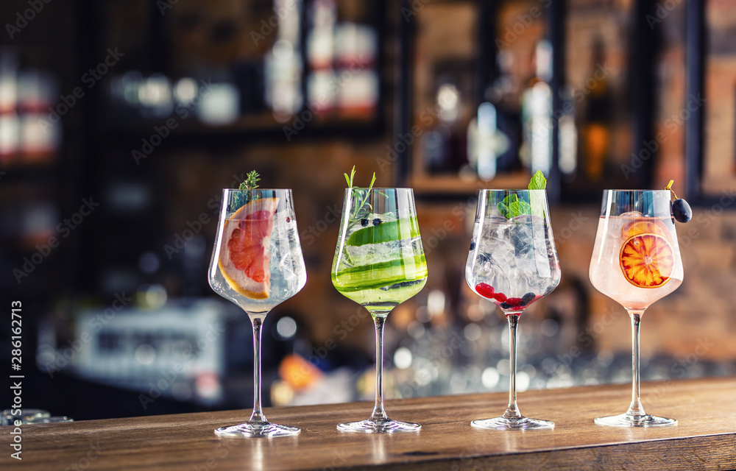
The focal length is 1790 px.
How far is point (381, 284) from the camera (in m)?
1.731
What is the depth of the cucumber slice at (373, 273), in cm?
172.6
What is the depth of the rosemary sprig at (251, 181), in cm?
174.2
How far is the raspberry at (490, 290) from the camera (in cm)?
176.4
